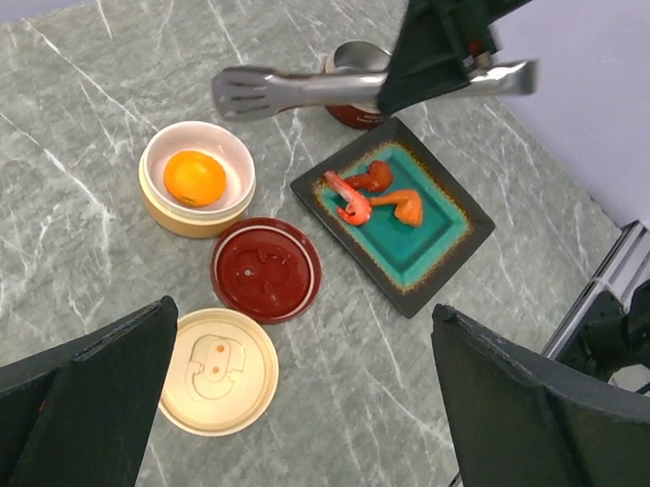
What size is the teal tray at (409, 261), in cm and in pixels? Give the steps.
Real size ≈ 20.8 cm
Opposite edges: (341, 148), (453, 273)
Apparent size = √((453 − 341)² + (273 − 148)²) = 168 px
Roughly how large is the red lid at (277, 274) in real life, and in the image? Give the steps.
Real size ≈ 11.8 cm
Opposite edges: (216, 244), (315, 293)
Apparent size = √((315 − 216)² + (293 − 244)²) = 110 px
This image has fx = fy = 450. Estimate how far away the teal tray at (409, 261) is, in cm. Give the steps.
Depth = focal length × real size ÷ apparent size = 450 × 20.8 ÷ 168 = 55.7 cm
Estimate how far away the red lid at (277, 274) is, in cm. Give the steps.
Depth = focal length × real size ÷ apparent size = 450 × 11.8 ÷ 110 = 48.3 cm
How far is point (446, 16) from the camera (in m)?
0.297
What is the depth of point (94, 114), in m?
0.492
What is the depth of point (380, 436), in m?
0.460
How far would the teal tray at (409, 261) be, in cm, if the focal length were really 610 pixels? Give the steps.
Depth = focal length × real size ÷ apparent size = 610 × 20.8 ÷ 168 = 75.5 cm
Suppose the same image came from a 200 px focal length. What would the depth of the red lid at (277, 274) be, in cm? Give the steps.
Depth = focal length × real size ÷ apparent size = 200 × 11.8 ÷ 110 = 21.5 cm
